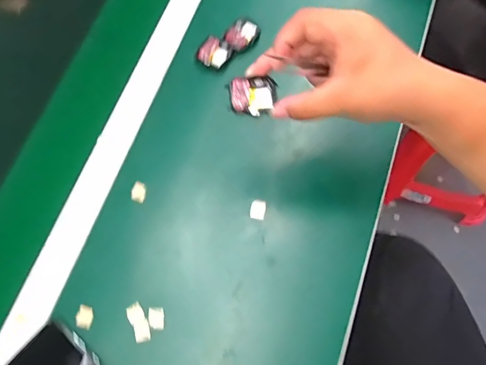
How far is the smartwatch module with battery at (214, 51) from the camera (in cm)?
48.8
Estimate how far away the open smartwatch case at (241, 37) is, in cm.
49.8
